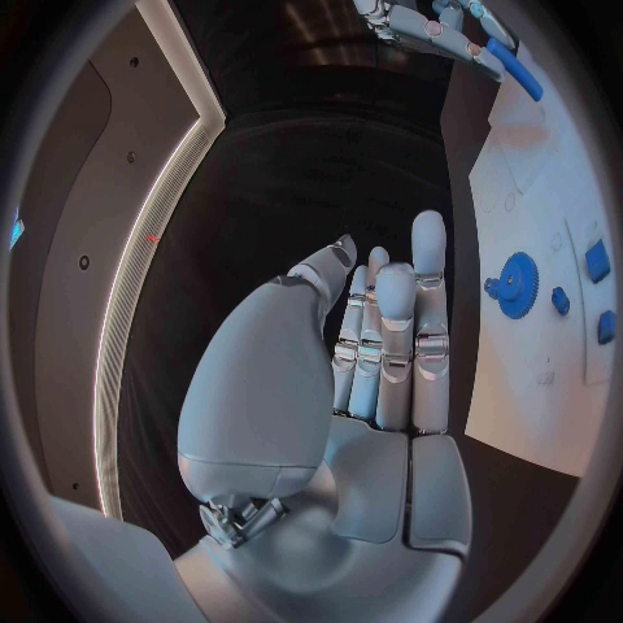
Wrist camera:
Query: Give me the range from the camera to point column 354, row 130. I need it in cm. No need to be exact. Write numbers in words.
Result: seventy-six centimetres
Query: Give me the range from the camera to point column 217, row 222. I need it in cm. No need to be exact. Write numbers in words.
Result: eighty-three centimetres
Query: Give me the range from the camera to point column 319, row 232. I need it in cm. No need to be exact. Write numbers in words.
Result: sixty-seven centimetres
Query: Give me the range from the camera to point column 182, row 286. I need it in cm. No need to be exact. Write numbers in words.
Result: eighty centimetres
